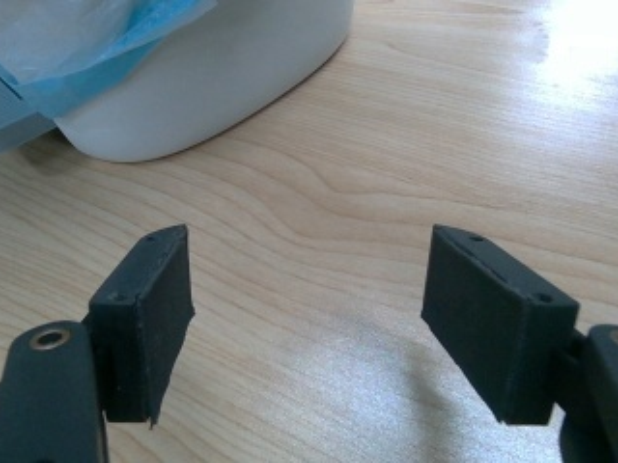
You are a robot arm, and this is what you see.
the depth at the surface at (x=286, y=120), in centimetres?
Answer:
Somewhere near 19.7 centimetres.
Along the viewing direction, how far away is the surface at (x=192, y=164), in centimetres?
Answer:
Around 18.4 centimetres.
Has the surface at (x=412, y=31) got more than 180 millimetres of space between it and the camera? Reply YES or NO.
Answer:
YES
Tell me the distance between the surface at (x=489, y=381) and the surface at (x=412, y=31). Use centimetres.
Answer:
21.0 centimetres
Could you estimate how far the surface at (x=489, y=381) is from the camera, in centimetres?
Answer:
The surface at (x=489, y=381) sits about 7.7 centimetres away.
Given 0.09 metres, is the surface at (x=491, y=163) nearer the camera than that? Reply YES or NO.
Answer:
NO
